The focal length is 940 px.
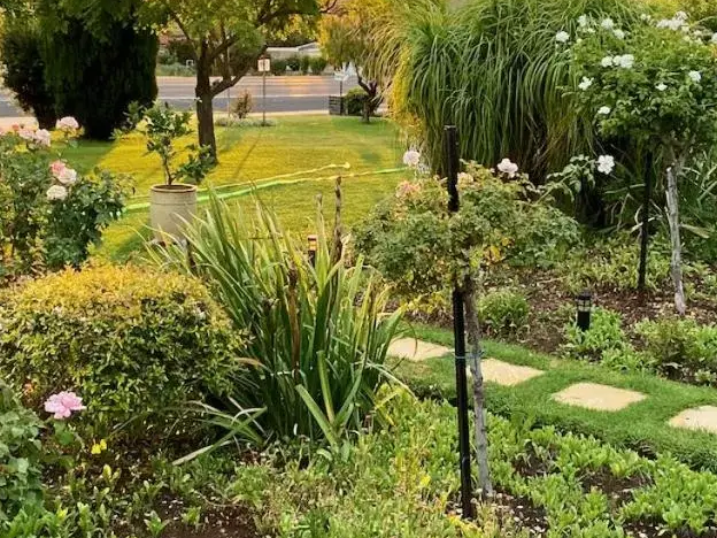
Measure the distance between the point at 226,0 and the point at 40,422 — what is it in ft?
31.8

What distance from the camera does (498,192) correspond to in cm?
281

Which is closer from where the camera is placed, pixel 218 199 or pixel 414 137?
pixel 218 199

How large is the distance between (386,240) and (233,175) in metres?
8.99

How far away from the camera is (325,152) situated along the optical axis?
14044mm

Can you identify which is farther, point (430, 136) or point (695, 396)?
point (430, 136)

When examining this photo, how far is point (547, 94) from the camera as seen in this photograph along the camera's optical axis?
6.32m

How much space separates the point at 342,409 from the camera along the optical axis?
10.9ft

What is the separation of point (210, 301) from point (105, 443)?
0.55 m

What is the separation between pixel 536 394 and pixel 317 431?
1.12 m

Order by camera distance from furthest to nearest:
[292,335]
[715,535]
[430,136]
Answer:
[430,136] → [292,335] → [715,535]

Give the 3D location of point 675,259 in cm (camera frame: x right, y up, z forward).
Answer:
(173, 6, 507)

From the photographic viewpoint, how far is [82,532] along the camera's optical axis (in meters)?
2.73

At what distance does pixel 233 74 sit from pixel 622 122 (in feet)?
30.3

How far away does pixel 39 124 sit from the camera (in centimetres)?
1737

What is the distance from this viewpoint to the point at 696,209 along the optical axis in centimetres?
625

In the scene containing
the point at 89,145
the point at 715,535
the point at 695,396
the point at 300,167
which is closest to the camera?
the point at 715,535

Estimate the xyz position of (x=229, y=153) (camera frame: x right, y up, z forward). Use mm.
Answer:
(-1918, 1731, 13955)

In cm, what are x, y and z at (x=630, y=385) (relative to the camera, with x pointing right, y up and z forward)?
(120, -51, 415)

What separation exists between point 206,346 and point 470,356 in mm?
855

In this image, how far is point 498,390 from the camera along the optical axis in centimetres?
409

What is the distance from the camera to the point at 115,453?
3.16 meters

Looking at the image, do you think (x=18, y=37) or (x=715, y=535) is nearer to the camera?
(x=715, y=535)
